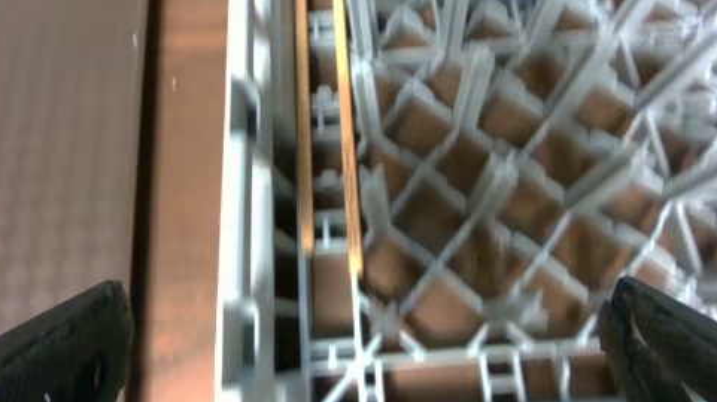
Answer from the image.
Input: wrist cam: the brown tray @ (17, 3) above or below the jaws' center line, how far
Roughly is fine.
Output: up by 2 centimetres
Input: The brown tray right of the gripper? Answer yes or no.
Output: no
Input: The brown tray — depth? Roughly is fine.
Output: 36 centimetres
